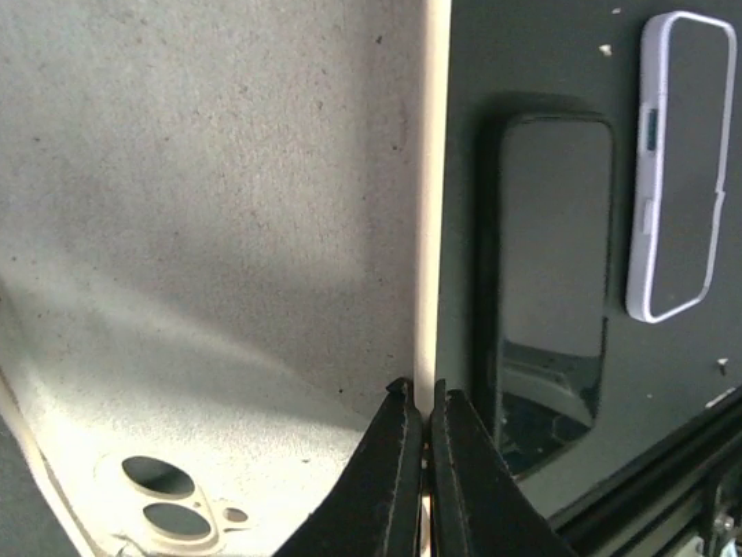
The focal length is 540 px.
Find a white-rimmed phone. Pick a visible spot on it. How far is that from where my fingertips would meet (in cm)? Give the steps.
Where the fingertips would meet: pixel (425, 418), depth ≈ 9.6 cm
White-rimmed phone: pixel (687, 55), depth ≈ 25.6 cm
Forward = object depth - fingertip depth = 25.6 - 9.6 = 16.0 cm
Right of the fingertips ≈ 12.6 cm
Down from the fingertips ≈ -11.7 cm
Distance = √(forward² + right² + down²) = √(16.0² + 12.6² + (-11.7)²) = 23.5 cm
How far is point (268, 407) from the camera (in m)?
0.13
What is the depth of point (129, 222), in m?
0.12
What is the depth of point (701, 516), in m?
0.39
